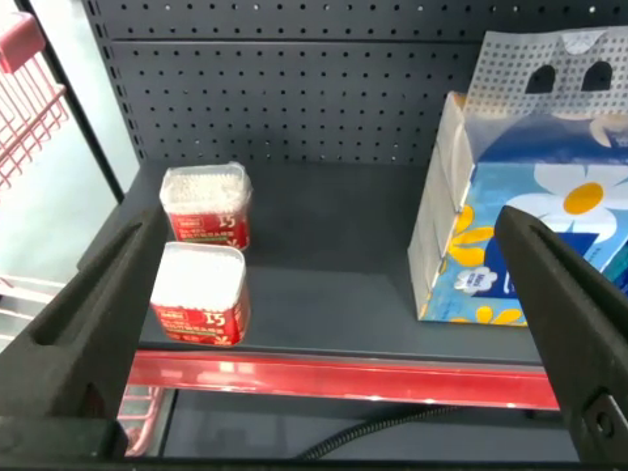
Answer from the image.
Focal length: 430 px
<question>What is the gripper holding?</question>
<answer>The gripper isn't holding anything.</answer>
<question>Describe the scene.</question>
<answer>A dark store-style shelf with a perforated back panel and a red front edge holds a few packaged goods. Two clear tubs with red labels and white contents stand on the left, and a blue flower-patterned pack in plastic wrap stands on the right. Two dark gripper fingers reach in from the sides of the view.</answer>
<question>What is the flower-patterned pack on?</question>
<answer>The dark shelf.</answer>
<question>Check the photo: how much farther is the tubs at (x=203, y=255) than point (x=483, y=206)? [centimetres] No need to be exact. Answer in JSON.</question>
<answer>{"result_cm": 7}</answer>
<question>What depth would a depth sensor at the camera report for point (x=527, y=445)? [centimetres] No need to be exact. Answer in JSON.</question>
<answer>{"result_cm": 74}</answer>
